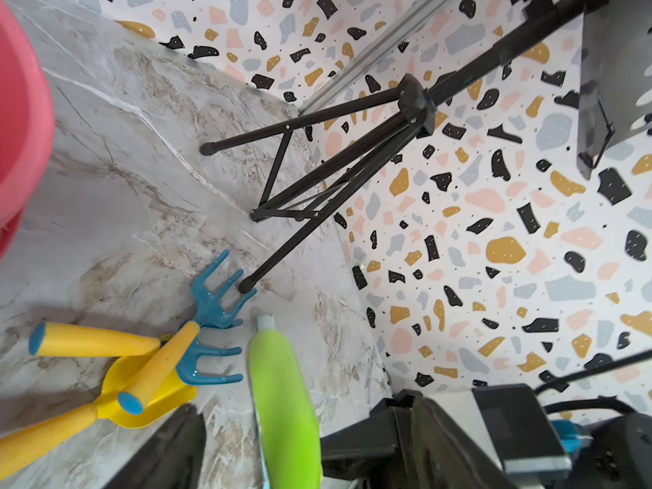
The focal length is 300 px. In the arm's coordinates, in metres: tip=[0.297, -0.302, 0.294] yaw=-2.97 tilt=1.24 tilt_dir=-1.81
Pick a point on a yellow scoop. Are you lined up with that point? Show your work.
Yellow scoop: at (166, 399)
Going straight down, the gripper lands at: (66, 439)
Offset right in the image ≈ 0.083 m
Offset up in the image ≈ 0.036 m
Image right, in the arm's axes = (cos(yaw), sin(yaw)) = (cos(-2.97), sin(-2.97)) = (-0.985, -0.171)
Image up, in the arm's axes = (-sin(yaw), cos(yaw)) = (0.171, -0.985)
Move = offset right * image right + offset up * image up = 0.083 * (-0.985, -0.171) + 0.036 * (0.171, -0.985) = (-0.076, -0.050) m
New position = tip + move = (0.297, -0.302) + (-0.076, -0.050) = (0.221, -0.352) m
Length of the move = sqrt((-0.076)^2 + (-0.050)^2) = 0.091 m
Lined up (within 0.02 m)? 0.091 >= 0.02, so no
